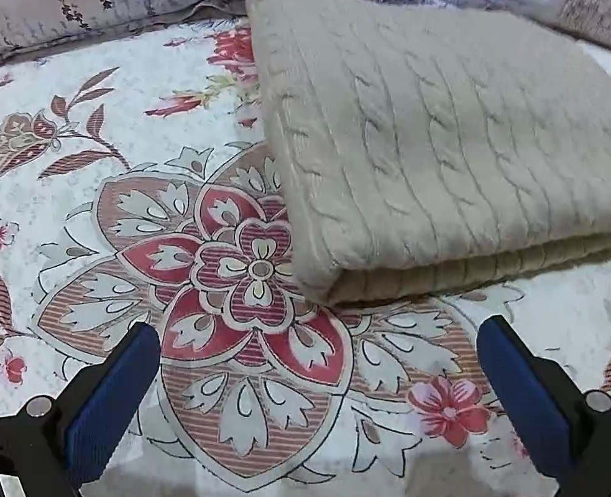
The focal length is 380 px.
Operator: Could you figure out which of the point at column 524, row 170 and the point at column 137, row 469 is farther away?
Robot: The point at column 524, row 170.
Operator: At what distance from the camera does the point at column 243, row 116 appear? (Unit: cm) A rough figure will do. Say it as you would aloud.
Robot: Twenty-one centimetres.
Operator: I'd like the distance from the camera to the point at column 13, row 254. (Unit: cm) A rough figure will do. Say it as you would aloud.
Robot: Fifteen centimetres.
